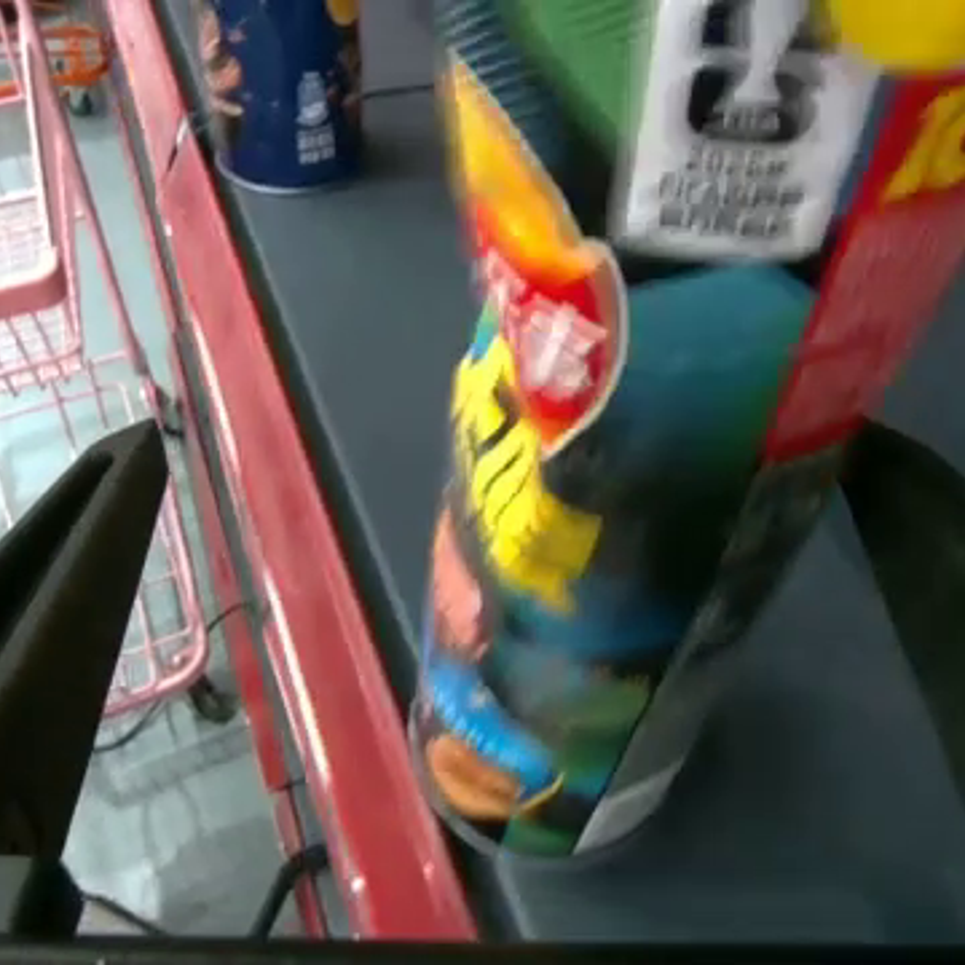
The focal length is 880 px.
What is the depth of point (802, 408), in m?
0.09
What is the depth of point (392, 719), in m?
0.23
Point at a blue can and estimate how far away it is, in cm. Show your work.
Pixel: (282, 54)
Endpoints: (210, 96), (360, 96)
Apparent size = 360 - 210 = 150 px
Actual size: about 6.2 cm
Distance from the camera = focal length * actual size / apparent size = 880 * 6.2 / 150 = 36.4 cm
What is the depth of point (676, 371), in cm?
8.9
